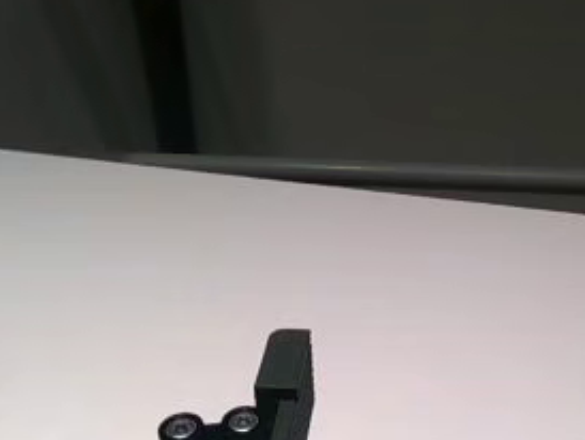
From the look of it, point (502, 283) is 15.3 inches from the camera.
Of point (558, 400) and point (13, 287), the one with the larger depth is point (13, 287).
Relative to the camera, point (150, 146) sits at a depth of 42.0 inches.
From the camera's viewpoint, the closer of point (321, 16) and point (99, 221) is point (99, 221).
